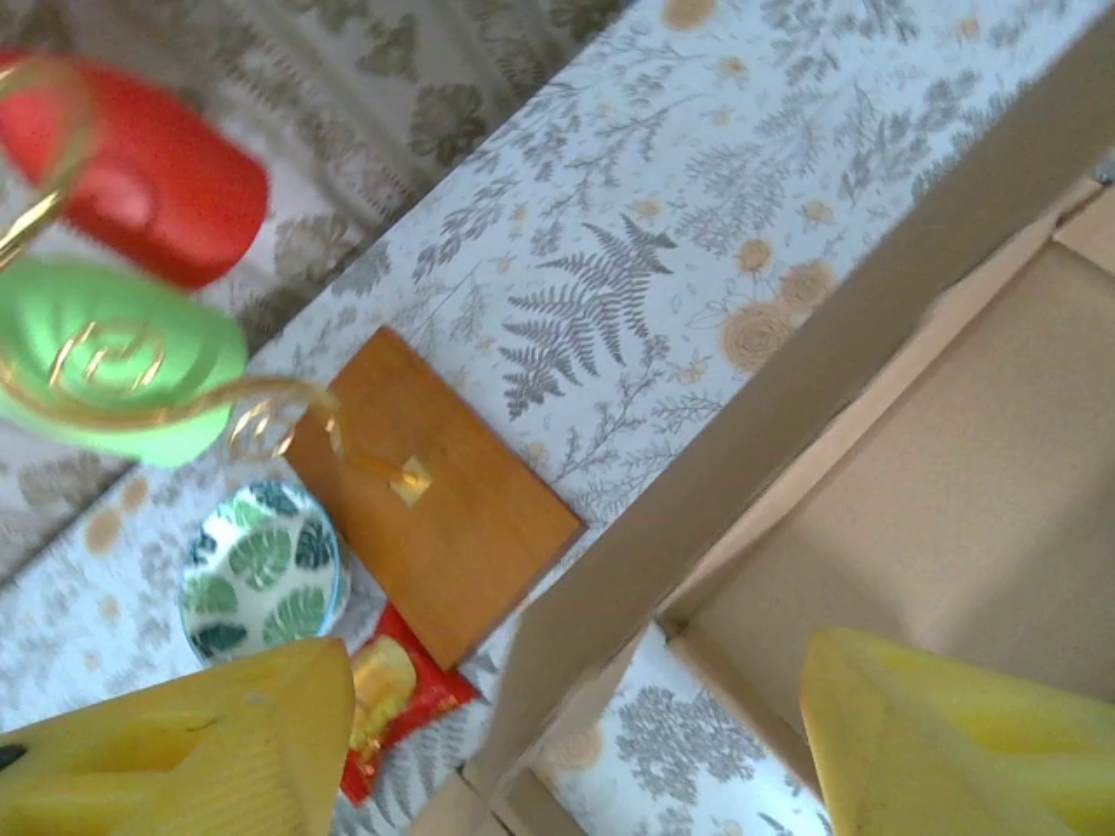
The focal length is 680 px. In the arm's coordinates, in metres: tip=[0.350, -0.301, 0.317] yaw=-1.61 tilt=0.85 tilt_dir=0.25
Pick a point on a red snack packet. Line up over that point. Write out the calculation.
Red snack packet: pixel (405, 692)
Spot straight below the gripper: (748, 667)
Error right in the picture ≈ -0.199 m
Error up in the picture ≈ -0.011 m
Picture right, in the arm's axes = (cos(yaw), sin(yaw)) = (cos(-1.61), sin(-1.61)) = (-0.039, -0.999)
Picture up, in the arm's axes = (-sin(yaw), cos(yaw)) = (0.999, -0.039)
Move = error right · picture right + error up · picture up = -0.199 · (-0.039, -0.999) + (-0.011) · (0.999, -0.039) = (-0.003, 0.199) m
Target = tip + move = (0.350, -0.301) + (-0.003, 0.199) = (0.347, -0.102) m
Length of the move = √((-0.003)² + 0.199²) = 0.199 m
Already lined up (within 0.02 m)? 0.199 ≥ 0.02, so no
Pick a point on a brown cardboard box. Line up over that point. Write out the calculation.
Brown cardboard box: pixel (903, 483)
Spot straight below the gripper: (748, 667)
Error right in the picture ≈ 0.084 m
Error up in the picture ≈ 0.084 m
Picture right, in the arm's axes = (cos(yaw), sin(yaw)) = (cos(-1.61), sin(-1.61)) = (-0.039, -0.999)
Picture up, in the arm's axes = (-sin(yaw), cos(yaw)) = (0.999, -0.039)
Move = error right · picture right + error up · picture up = 0.084 · (-0.039, -0.999) + 0.084 · (0.999, -0.039) = (0.081, -0.087) m
Target = tip + move = (0.350, -0.301) + (0.081, -0.087) = (0.431, -0.388) m
Length of the move = √(0.081² + (-0.087)²) = 0.119 m
Already lined up (within 0.02 m)? 0.119 ≥ 0.02, so no
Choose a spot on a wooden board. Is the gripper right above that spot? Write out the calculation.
Wooden board: pixel (455, 558)
Spot straight below the gripper: (748, 667)
Error right in the picture ≈ -0.169 m
Error up in the picture ≈ 0.065 m
Picture right, in the arm's axes = (cos(yaw), sin(yaw)) = (cos(-1.61), sin(-1.61)) = (-0.039, -0.999)
Picture up, in the arm's axes = (-sin(yaw), cos(yaw)) = (0.999, -0.039)
Move = error right · picture right + error up · picture up = -0.169 · (-0.039, -0.999) + 0.065 · (0.999, -0.039) = (0.072, 0.166) m
Target = tip + move = (0.350, -0.301) + (0.072, 0.166) = (0.422, -0.135) m
Length of the move = √(0.072² + 0.166²) = 0.181 m
Lined up (within 0.02 m)? 0.181 ≥ 0.02, so no
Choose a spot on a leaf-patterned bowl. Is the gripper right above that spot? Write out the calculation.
Leaf-patterned bowl: pixel (265, 575)
Spot straight below the gripper: (748, 667)
Error right in the picture ≈ -0.318 m
Error up in the picture ≈ 0.064 m
Picture right, in the arm's axes = (cos(yaw), sin(yaw)) = (cos(-1.61), sin(-1.61)) = (-0.039, -0.999)
Picture up, in the arm's axes = (-sin(yaw), cos(yaw)) = (0.999, -0.039)
Move = error right · picture right + error up · picture up = -0.318 · (-0.039, -0.999) + 0.064 · (0.999, -0.039) = (0.076, 0.315) m
Target = tip + move = (0.350, -0.301) + (0.076, 0.315) = (0.426, 0.014) m
Length of the move = √(0.076² + 0.315²) = 0.324 m
Lined up (within 0.02 m)? 0.324 ≥ 0.02, so no
